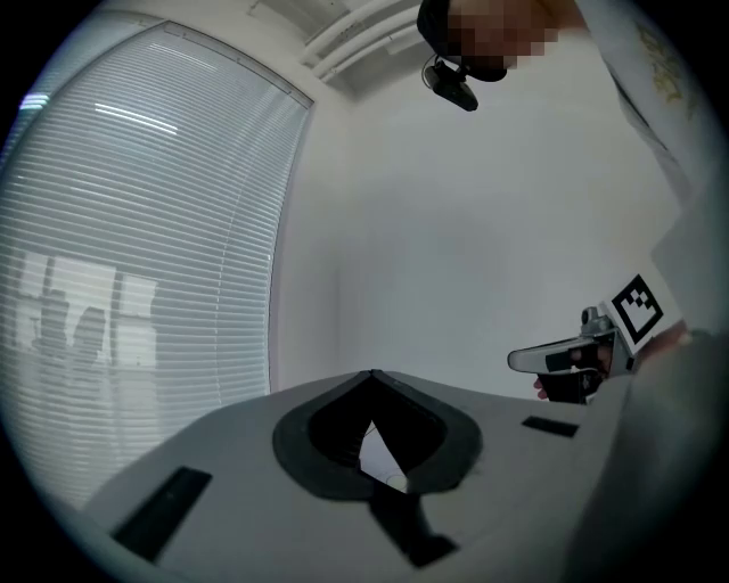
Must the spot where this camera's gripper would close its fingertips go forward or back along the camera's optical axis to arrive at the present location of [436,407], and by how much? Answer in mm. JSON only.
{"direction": "back", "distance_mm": 48}

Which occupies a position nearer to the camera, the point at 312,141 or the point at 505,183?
the point at 505,183

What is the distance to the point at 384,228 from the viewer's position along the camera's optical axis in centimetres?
65.0

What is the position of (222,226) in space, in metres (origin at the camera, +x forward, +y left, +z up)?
(0.410, 0.428, 0.194)

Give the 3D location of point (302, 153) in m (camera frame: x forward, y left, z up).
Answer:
(0.643, 0.291, 0.637)

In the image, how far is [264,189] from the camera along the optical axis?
520 mm

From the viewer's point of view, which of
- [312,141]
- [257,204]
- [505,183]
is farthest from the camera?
[312,141]

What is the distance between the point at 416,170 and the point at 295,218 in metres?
0.516

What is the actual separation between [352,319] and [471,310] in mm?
430

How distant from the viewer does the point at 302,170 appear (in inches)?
25.24

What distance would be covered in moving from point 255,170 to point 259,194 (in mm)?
102

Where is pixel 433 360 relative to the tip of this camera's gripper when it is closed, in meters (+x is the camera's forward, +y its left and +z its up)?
(0.365, -0.195, -0.157)

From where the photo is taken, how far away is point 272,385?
46.2 centimetres

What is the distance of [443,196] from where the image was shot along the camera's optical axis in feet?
1.707

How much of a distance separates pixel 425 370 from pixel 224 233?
0.736m

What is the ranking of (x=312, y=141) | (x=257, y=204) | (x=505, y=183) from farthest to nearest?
(x=312, y=141) → (x=257, y=204) → (x=505, y=183)

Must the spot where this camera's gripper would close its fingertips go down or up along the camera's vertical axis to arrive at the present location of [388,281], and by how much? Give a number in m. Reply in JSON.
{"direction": "up", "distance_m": 0.085}

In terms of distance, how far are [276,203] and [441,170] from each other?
2.050 ft

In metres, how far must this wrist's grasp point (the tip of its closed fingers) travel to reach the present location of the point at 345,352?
0.612

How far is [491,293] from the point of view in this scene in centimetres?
41.0

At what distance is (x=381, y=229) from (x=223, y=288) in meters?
0.580

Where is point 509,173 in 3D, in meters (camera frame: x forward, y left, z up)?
(0.389, -0.462, 0.376)

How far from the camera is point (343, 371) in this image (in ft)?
2.212

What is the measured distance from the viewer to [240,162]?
440 mm

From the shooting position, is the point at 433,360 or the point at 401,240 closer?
the point at 433,360

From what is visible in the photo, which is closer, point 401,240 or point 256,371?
point 256,371

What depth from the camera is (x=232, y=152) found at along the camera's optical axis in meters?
0.411
